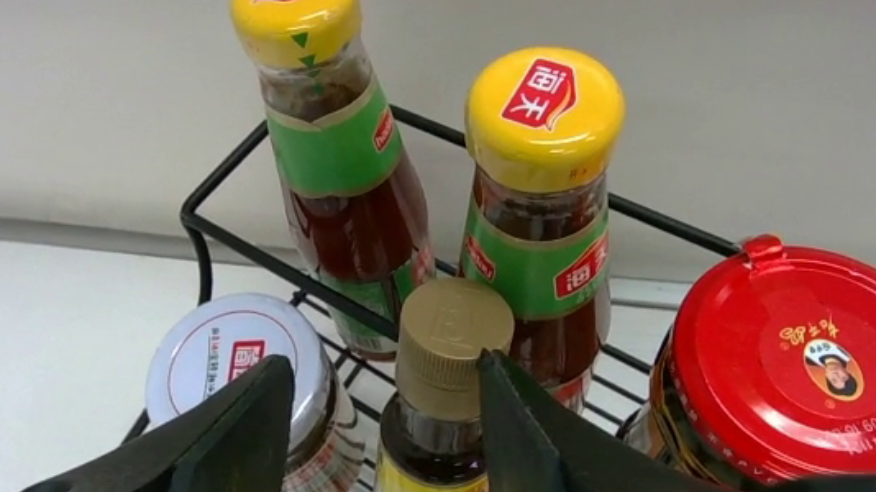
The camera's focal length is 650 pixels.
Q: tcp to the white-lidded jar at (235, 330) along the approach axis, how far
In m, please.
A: around 0.050 m
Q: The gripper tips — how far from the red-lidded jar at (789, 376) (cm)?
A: around 9.5 cm
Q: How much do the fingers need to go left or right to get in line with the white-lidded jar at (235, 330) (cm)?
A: left: 5.4 cm
